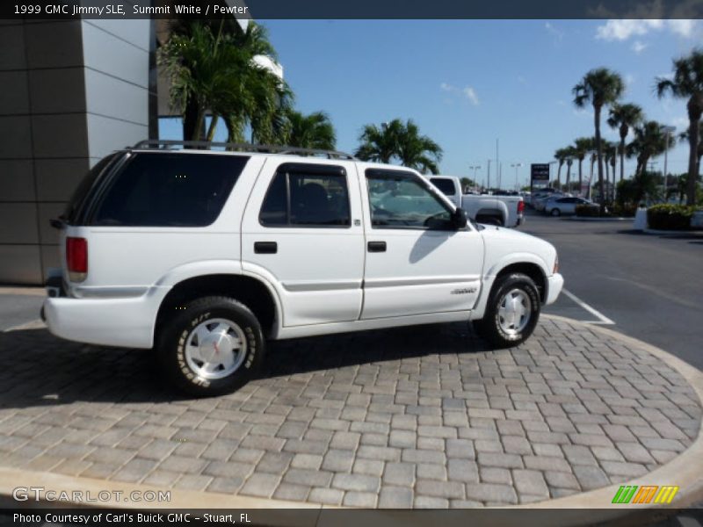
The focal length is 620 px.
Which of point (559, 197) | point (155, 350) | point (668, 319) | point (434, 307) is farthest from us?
point (559, 197)

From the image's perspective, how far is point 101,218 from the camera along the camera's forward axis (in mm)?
4406

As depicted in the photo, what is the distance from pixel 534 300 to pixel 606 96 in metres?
40.8

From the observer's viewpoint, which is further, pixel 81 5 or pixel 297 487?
pixel 81 5

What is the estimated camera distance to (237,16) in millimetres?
12891

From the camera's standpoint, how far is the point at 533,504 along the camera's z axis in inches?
133

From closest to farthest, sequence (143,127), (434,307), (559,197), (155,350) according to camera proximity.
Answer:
(155,350) < (434,307) < (143,127) < (559,197)

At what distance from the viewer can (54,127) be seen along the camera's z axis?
894 cm

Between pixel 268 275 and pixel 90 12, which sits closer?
pixel 268 275

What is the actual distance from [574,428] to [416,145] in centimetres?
3080

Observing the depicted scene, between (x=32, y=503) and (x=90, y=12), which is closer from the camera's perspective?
(x=32, y=503)

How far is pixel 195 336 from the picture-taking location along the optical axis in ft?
15.5

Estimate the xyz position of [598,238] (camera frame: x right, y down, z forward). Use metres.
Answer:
(9.22, -0.93, 22.98)

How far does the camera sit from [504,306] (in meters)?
6.23

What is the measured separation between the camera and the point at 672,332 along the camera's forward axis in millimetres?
7406

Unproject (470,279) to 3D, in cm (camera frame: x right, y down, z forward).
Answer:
(114, 16, 592)

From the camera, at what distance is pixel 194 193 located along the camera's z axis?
475cm

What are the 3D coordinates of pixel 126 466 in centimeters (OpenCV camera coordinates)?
(-136, 122, 371)

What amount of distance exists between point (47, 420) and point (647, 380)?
4.87 m

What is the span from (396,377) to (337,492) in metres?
2.07

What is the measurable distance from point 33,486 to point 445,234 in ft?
12.5

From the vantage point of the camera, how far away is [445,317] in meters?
5.89

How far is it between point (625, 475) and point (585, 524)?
2.06ft
